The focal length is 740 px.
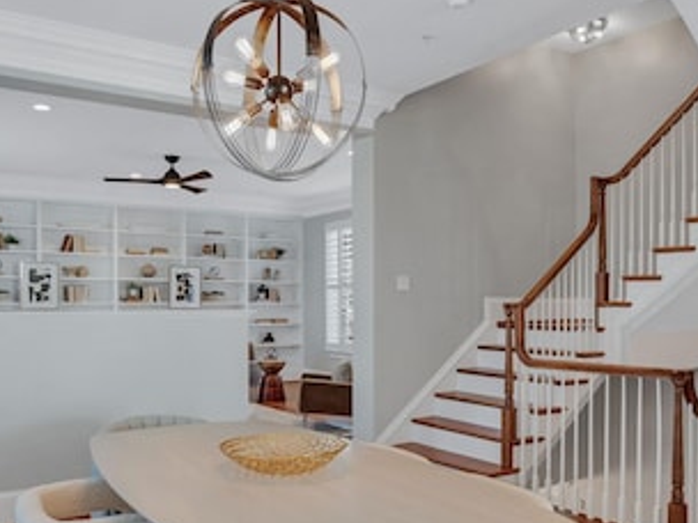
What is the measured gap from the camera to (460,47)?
14.7 feet

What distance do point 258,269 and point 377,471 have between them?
850 centimetres

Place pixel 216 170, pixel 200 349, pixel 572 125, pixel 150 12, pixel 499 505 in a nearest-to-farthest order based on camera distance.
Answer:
pixel 499 505 → pixel 150 12 → pixel 200 349 → pixel 572 125 → pixel 216 170

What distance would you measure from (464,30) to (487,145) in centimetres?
206

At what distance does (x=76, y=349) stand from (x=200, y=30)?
199 centimetres

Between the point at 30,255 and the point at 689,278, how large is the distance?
7.24m

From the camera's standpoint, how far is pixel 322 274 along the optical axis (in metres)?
10.6

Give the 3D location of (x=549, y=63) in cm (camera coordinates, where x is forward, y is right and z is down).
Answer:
(672, 180, -177)

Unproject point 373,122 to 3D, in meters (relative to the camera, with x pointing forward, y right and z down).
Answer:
(5.45, 0.18, -1.00)

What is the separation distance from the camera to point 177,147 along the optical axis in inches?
287

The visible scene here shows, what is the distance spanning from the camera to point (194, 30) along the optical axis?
165 inches

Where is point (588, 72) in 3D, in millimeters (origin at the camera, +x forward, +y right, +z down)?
(6810, 2174, -1708)

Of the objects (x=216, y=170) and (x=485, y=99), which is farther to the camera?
(x=216, y=170)

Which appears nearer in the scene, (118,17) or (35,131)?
(118,17)

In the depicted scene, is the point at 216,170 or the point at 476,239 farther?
the point at 216,170

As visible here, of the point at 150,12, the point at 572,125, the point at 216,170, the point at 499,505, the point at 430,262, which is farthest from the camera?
the point at 216,170

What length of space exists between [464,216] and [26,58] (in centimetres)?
338

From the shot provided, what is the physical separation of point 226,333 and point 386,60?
2.07m

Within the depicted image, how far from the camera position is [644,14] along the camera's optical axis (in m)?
6.04

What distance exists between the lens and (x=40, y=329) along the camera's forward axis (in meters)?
4.31

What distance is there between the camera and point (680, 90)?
6.15m

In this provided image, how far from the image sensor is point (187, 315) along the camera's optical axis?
4.87 metres

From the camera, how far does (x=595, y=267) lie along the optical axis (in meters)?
5.70
